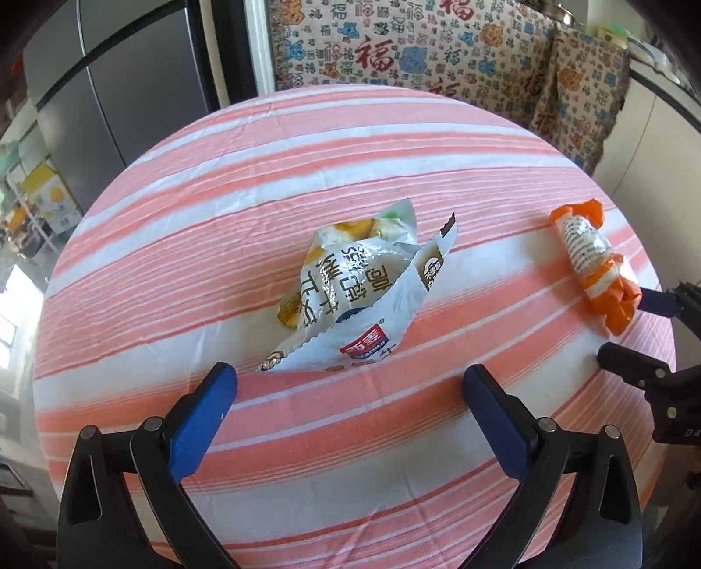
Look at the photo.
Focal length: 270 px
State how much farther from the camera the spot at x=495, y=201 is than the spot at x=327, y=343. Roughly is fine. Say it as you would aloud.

Ninety-three millimetres

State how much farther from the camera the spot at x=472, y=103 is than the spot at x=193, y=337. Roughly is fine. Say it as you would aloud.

Five hundred seventy millimetres

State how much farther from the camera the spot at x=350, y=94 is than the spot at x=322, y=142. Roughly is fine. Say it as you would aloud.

One hundred two millimetres

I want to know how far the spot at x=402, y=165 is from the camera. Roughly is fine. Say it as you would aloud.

Two hundred six millimetres

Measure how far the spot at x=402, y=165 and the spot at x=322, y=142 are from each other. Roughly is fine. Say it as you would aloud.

Eighty-one millimetres

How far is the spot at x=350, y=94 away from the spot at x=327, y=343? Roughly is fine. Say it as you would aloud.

Three hundred ninety-two millimetres

